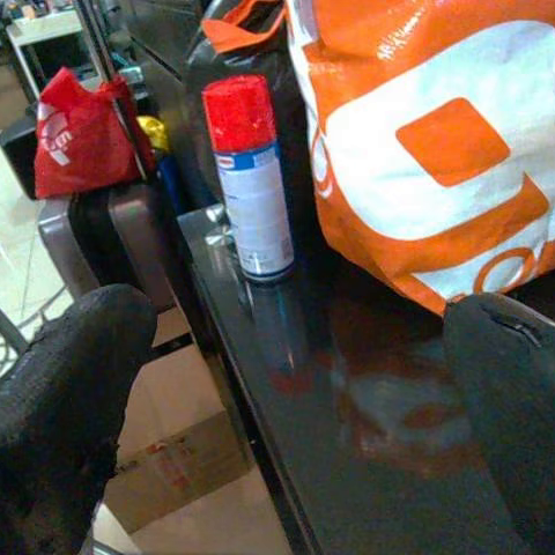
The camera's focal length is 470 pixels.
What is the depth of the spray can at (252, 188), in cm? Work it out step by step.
True span ≈ 20.1 cm
Endpoints: (232, 76), (269, 278)
Span in pixels = √((269 - 232)² + (278 - 76)²) = 205 px
Depth = focal length × true span / span in pixels = 470 × 20.1 / 205 = 46.1 cm
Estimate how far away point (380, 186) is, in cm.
35.8
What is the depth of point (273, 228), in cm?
47.3
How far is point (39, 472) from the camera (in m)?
0.063
